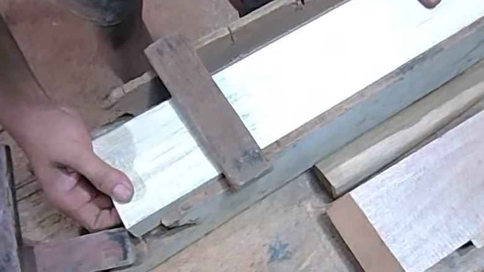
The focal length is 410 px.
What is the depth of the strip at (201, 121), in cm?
39.9
